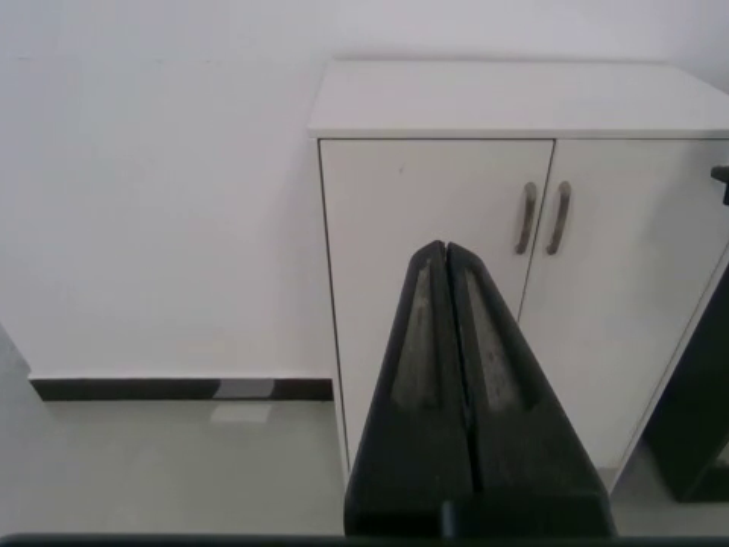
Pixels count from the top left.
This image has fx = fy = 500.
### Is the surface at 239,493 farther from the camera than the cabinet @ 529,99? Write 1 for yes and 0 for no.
1

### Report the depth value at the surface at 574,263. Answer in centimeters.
62.6cm.

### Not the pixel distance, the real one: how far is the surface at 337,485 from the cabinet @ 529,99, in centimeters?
81.2cm.

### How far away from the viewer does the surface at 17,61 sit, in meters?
0.740m.

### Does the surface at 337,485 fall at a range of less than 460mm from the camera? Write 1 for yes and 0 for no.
0

